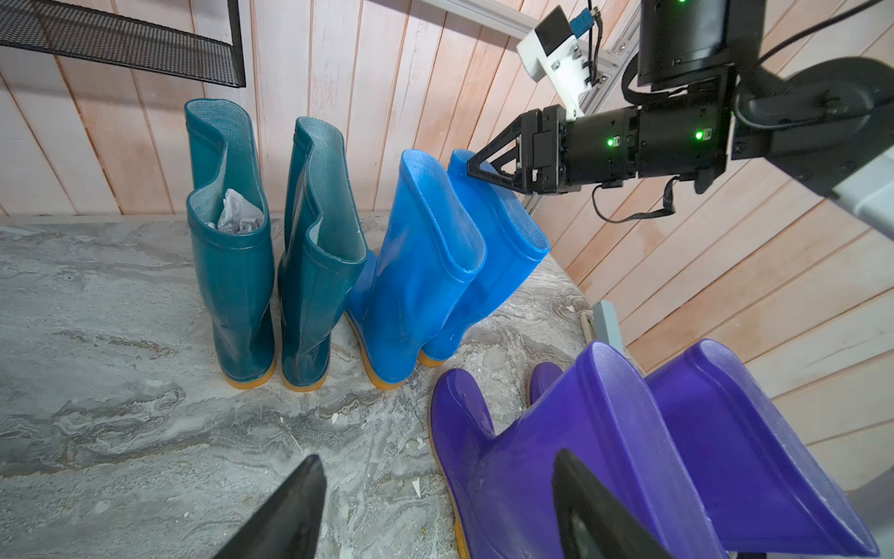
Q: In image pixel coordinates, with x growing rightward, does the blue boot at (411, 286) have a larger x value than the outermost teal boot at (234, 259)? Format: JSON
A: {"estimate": "yes"}
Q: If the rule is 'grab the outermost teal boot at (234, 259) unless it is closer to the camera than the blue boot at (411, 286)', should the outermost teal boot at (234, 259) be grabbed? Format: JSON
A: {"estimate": "no"}
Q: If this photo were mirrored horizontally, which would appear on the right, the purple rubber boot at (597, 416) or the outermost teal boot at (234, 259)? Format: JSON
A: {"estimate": "the outermost teal boot"}
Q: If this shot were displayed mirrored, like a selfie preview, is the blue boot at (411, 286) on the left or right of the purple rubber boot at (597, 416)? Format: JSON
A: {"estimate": "right"}
